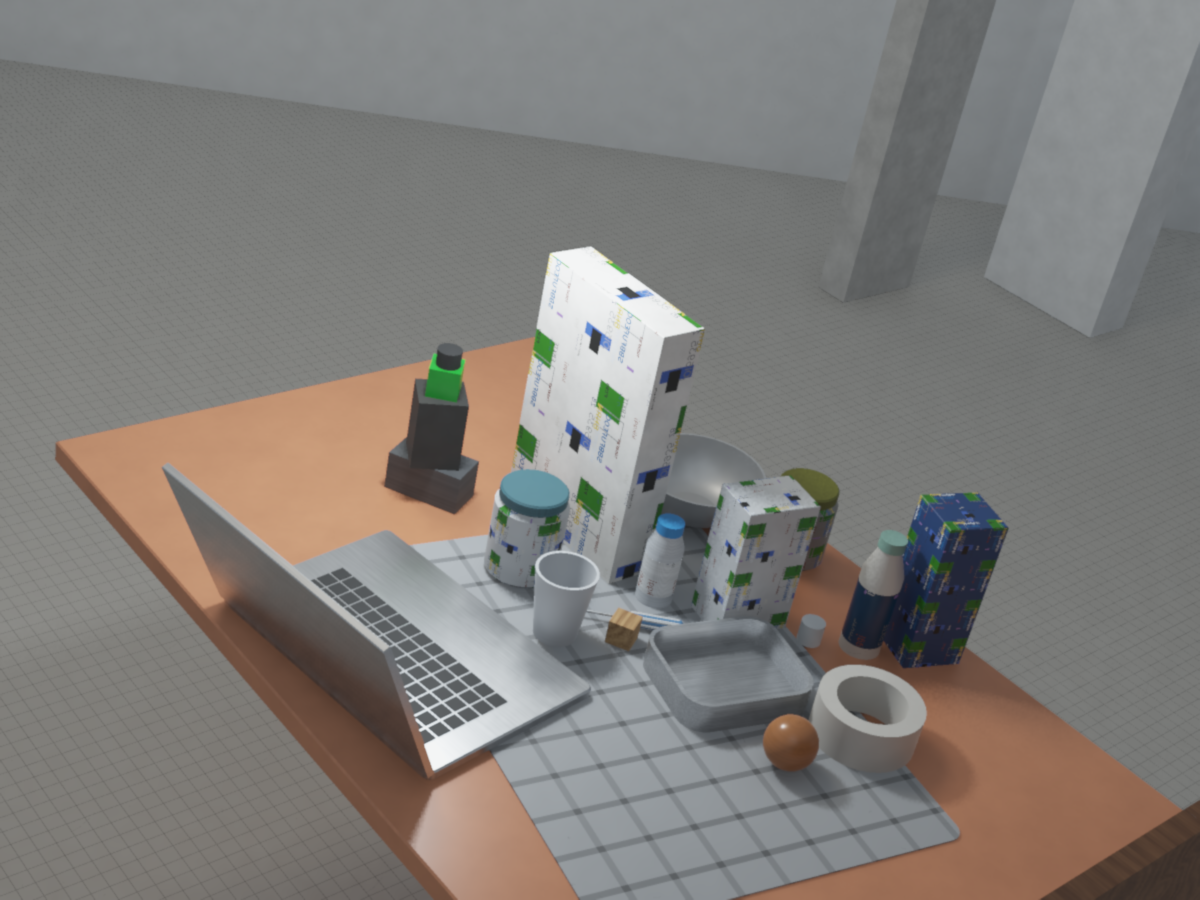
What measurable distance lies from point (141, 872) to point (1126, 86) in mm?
3044

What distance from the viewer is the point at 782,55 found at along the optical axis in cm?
485.5

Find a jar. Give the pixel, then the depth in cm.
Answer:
[525,525], 183.7 cm

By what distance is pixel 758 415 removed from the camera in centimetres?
375.5

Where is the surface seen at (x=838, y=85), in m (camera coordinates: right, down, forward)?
(0.688, -1.051, 4.914)

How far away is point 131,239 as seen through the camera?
393.2 centimetres

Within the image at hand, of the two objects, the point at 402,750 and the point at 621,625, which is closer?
the point at 402,750

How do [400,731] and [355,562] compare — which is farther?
[355,562]

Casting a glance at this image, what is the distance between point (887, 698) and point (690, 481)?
1.462ft

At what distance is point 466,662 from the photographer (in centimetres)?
174.1

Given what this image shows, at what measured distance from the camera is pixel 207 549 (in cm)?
168.4

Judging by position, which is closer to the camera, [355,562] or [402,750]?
[402,750]

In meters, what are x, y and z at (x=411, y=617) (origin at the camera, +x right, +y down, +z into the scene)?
(-0.198, 0.176, 1.787)

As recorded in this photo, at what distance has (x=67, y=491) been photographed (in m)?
3.06

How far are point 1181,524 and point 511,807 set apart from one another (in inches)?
97.82

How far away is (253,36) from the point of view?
4.72 metres

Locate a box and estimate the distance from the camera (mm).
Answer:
(606, 404), 1858 mm

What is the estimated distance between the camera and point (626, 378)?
1.82 meters

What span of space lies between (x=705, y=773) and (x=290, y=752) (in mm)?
1086
